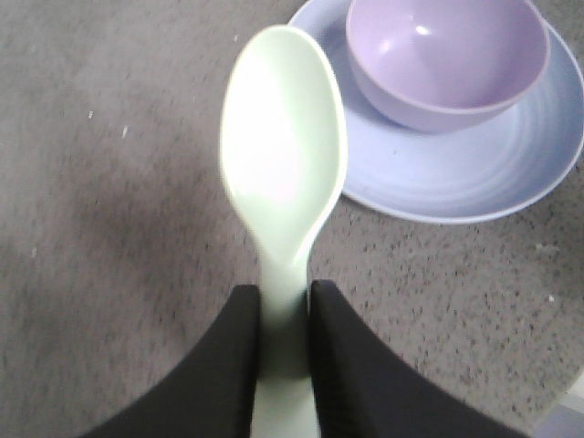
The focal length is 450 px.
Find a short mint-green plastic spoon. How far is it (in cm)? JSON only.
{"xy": [283, 150], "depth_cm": 12.4}
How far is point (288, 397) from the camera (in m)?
0.109
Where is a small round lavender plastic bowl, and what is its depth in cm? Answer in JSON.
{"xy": [441, 66], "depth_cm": 34.2}
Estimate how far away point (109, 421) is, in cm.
6.3
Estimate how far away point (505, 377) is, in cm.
25.9
